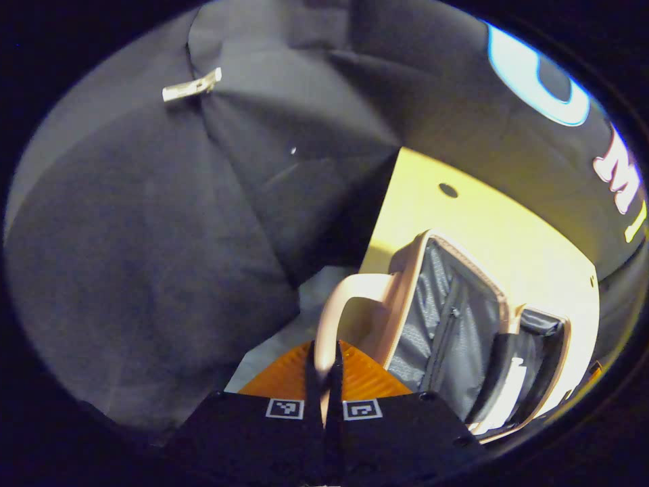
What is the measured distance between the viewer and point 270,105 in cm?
33.3

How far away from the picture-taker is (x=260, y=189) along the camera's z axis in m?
0.467

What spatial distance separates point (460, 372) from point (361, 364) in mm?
202

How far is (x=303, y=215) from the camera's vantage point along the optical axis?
2.043 feet

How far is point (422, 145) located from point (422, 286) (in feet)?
1.396

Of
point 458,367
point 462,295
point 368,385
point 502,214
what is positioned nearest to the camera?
point 368,385

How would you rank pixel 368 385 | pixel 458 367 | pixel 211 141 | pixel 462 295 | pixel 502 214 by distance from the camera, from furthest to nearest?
pixel 502 214
pixel 211 141
pixel 462 295
pixel 458 367
pixel 368 385

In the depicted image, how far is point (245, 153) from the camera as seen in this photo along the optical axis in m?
0.379

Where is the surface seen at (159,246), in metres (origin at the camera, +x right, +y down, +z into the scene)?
(-0.283, 0.004, 0.297)

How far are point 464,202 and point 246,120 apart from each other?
518 mm

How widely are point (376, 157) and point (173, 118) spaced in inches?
19.85

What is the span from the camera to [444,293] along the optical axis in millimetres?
245

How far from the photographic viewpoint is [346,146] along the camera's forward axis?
19.77 inches

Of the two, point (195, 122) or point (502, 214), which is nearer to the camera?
point (195, 122)

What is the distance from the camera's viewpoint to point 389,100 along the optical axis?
0.367 meters

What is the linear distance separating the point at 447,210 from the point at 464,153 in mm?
184

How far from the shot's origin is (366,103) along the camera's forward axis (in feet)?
1.294

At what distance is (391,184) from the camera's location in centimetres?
45.7

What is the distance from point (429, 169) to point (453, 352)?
49.4cm

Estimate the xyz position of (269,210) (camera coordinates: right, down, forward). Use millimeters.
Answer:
(-137, -92, 526)

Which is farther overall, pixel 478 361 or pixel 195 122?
pixel 195 122

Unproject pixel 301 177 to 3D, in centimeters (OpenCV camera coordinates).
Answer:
(-5.9, -19.3, 54.1)

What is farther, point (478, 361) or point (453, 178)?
point (453, 178)
